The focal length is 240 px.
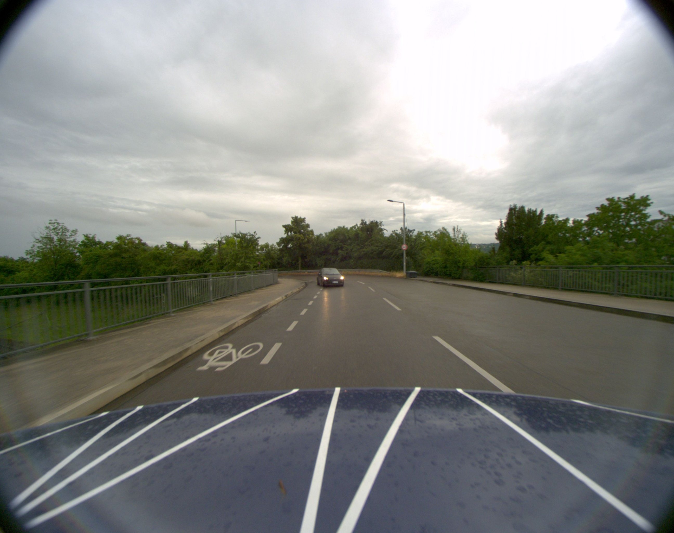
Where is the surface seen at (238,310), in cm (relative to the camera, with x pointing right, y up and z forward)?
(-368, -149, 868)

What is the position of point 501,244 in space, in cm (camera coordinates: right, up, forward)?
(1547, 232, 2240)

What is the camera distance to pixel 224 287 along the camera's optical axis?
10.5 m

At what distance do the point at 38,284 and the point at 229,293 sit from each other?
56896 millimetres

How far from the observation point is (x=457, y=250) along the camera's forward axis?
20.5 m

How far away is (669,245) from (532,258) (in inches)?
256

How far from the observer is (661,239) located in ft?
46.6

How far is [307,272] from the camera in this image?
4216 cm

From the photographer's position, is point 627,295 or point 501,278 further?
point 501,278

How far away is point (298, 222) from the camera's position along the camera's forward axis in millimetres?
42794

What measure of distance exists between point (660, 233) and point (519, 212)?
7825 millimetres

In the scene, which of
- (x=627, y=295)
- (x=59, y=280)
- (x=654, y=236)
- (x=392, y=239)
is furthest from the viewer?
(x=59, y=280)

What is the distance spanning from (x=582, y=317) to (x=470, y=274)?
12.6m

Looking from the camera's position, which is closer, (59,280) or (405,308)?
(405,308)

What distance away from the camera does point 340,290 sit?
15404 mm

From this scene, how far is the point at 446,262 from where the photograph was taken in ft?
75.6

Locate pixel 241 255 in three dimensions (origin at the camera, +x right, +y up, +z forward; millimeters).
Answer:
(-10210, 1480, 24966)

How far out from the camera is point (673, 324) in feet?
19.4

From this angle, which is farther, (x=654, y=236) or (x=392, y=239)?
(x=392, y=239)

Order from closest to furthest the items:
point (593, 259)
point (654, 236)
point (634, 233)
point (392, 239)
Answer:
point (593, 259), point (654, 236), point (634, 233), point (392, 239)

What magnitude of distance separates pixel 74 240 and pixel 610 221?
67777 millimetres

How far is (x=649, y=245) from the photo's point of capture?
46.6 ft

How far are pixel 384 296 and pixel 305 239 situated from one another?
3112 centimetres
